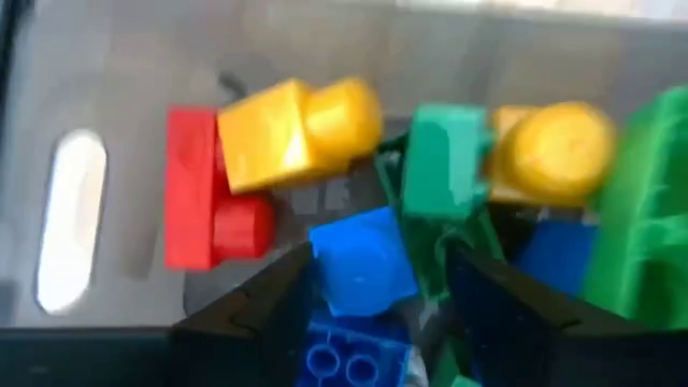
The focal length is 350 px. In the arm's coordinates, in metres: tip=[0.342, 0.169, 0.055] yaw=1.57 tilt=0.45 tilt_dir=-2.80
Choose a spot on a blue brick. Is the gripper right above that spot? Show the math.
Blue brick: at (361, 261)
Where the gripper would land: (379, 254)
Gap right in the image ≈ -0.005 m
Gap up in the image ≈ -0.002 m
Image right, in the arm's axes = (cos(yaw), sin(yaw)) = (cos(1.57), sin(1.57)) = (0.001, 1.000)
Image up, in the arm's axes = (-sin(yaw), cos(yaw)) = (-1.000, 0.001)
Move = gap right · image right + gap up · image up = -0.005 · (0.001, 1.000) + (-0.002) · (-1.000, 0.001) = (0.002, -0.005) m
Goal = tip + move = (0.342, 0.169) + (0.002, -0.005) = (0.344, 0.164) m
Length of the move = √(0.002² + (-0.005)²) = 0.005 m
Lined up (within 0.02 m)? 0.005 < 0.02, so yes
